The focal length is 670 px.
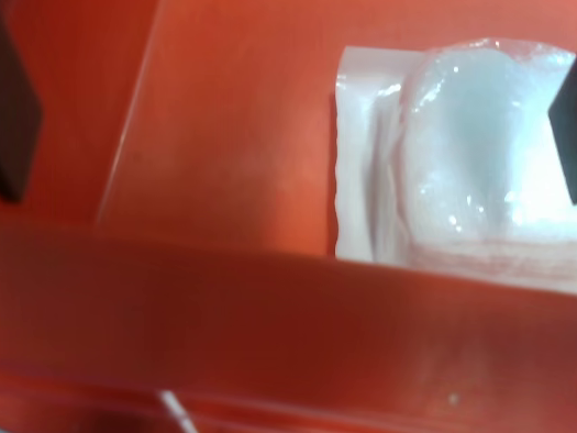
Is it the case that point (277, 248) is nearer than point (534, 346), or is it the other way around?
point (534, 346)

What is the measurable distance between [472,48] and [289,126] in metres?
0.046

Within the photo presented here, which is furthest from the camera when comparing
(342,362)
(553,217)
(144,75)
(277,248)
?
(144,75)

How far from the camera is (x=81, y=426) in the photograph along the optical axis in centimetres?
12.6

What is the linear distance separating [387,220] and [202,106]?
57mm

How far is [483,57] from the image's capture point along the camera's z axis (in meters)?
0.136

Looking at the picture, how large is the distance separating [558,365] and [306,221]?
0.301 ft

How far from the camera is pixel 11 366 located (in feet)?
0.204

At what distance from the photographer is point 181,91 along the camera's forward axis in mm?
167

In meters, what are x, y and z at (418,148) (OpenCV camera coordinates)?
(0.025, -0.013, 0.132)

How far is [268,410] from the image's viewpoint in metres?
0.063

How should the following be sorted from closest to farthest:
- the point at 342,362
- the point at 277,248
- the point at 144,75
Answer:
the point at 342,362 < the point at 277,248 < the point at 144,75

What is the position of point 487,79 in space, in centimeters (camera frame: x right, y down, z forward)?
(3.9, -2.7, 13.4)

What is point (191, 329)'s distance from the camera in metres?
0.064

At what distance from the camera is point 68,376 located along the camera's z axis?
2.44 inches

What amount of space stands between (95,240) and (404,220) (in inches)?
3.01

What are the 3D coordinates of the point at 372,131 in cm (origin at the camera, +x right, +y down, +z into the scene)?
(2.0, -2.0, 15.7)

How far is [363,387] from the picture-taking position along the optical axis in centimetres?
6.2

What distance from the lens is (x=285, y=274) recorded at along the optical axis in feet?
0.217

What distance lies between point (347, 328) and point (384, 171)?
84mm

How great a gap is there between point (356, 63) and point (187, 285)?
0.113 metres

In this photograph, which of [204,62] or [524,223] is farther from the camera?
[204,62]

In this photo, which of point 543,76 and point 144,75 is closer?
point 543,76
